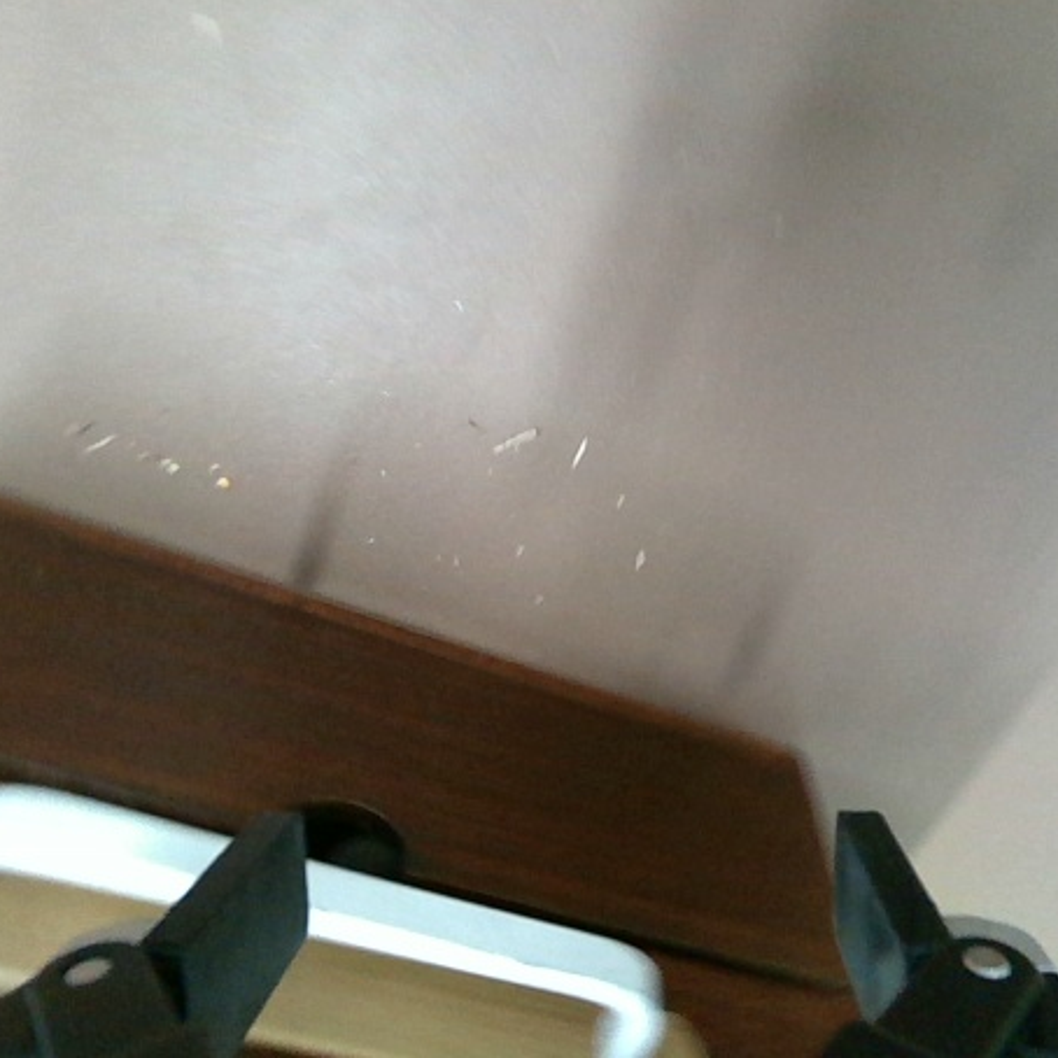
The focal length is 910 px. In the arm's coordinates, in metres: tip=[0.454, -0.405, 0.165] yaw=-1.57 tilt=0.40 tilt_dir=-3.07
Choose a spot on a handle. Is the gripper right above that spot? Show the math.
Handle: pixel (19, 830)
Going straight down, the gripper lands at: (576, 455)
Gap right in the picture ≈ -0.113 m
Gap up in the picture ≈ -0.010 m
Picture right, in the arm's axes = (cos(yaw), sin(yaw)) = (cos(-1.57), sin(-1.57)) = (0.001, -1.000)
Picture up, in the arm's axes = (-sin(yaw), cos(yaw)) = (1.000, 0.001)
Move = gap right · picture right + gap up · picture up = -0.113 · (0.001, -1.000) + (-0.010) · (1.000, 0.001) = (-0.010, 0.113) m
Target = tip + move = (0.454, -0.405) + (-0.010, 0.113) = (0.444, -0.292) m
Length of the move = √((-0.010)² + 0.113²) = 0.113 m
Lined up (within 0.02 m)? 0.113 ≥ 0.02, so no
